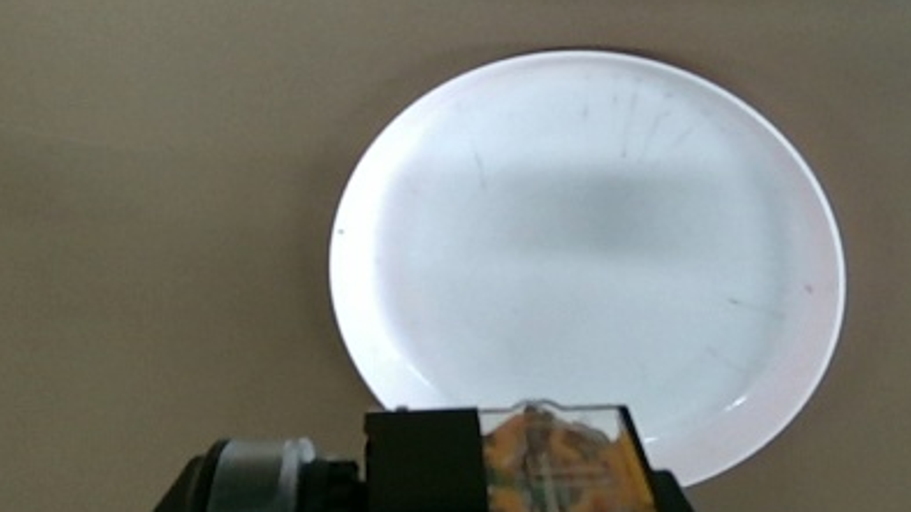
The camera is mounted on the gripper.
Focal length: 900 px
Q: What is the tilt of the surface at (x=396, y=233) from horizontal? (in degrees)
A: 16
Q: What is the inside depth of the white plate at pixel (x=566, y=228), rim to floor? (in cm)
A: 1.4
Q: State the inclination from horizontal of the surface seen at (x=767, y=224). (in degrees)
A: 13
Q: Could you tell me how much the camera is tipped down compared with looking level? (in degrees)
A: 60
